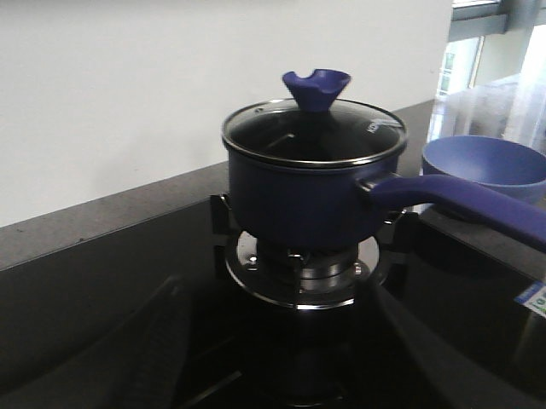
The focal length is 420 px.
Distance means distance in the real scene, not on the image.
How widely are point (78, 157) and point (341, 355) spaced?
1.293ft

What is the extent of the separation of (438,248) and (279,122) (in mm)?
232

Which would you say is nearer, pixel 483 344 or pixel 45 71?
pixel 483 344

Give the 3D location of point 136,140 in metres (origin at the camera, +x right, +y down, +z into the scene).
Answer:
(-0.184, -0.064, 0.568)

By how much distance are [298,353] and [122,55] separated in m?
0.396

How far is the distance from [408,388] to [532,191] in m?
0.448

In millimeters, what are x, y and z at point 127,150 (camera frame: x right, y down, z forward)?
(-195, -50, 565)

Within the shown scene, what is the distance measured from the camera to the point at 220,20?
57.0 centimetres

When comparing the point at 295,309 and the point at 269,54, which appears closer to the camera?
the point at 295,309

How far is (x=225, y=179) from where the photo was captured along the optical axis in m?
0.616

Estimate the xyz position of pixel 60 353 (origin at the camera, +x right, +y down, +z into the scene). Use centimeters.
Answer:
(-17.6, 13.7, 35.1)

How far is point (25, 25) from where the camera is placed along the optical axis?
446mm

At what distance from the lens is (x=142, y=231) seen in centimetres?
49.9

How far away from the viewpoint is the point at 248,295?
0.405 metres

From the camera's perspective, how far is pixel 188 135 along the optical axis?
611 millimetres

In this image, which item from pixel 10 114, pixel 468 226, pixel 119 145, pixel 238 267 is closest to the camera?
pixel 238 267

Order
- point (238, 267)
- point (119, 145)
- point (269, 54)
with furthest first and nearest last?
point (269, 54), point (119, 145), point (238, 267)

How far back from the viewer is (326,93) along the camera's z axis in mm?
348

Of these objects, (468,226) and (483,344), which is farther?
(468,226)

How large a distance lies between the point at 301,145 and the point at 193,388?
205 millimetres

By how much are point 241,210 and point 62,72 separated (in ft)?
0.916

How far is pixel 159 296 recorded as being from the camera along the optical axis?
0.319 ft

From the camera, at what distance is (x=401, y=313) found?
0.092m
